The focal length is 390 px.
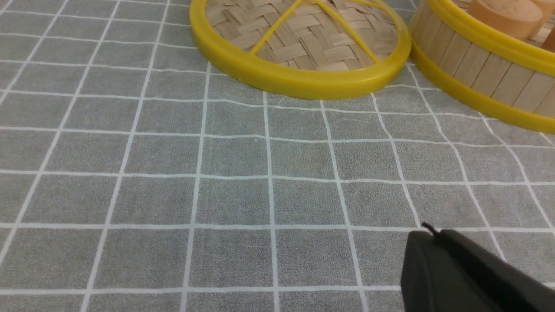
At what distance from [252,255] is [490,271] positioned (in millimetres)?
148

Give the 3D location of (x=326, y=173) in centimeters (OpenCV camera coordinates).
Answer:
(3.4, 1.2, 27.0)

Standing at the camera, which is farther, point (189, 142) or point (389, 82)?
point (389, 82)

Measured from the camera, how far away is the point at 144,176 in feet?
0.81

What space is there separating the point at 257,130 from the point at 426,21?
0.20m

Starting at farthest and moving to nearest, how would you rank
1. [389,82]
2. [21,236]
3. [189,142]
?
[389,82] → [189,142] → [21,236]

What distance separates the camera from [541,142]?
1.072 ft

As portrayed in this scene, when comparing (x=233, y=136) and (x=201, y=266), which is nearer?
(x=201, y=266)

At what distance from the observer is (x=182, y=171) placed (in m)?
0.25

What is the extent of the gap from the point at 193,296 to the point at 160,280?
1.9 cm

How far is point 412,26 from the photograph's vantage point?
1.315 feet

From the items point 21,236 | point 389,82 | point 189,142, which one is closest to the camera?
point 21,236

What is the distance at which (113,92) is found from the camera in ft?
0.98

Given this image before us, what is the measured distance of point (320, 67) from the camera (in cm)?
32.7

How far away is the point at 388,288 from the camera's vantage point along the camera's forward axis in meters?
0.22

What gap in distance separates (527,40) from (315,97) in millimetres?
206

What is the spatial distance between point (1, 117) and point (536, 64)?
391 mm

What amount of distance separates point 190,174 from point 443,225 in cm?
16.6

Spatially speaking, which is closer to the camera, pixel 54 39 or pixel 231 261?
pixel 231 261

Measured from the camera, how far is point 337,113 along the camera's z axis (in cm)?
31.8

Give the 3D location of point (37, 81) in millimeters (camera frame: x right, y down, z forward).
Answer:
(-180, -56, 297)

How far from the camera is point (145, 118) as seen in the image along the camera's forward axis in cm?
28.5

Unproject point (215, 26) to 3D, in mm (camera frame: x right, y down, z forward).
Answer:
(-54, -113, 344)
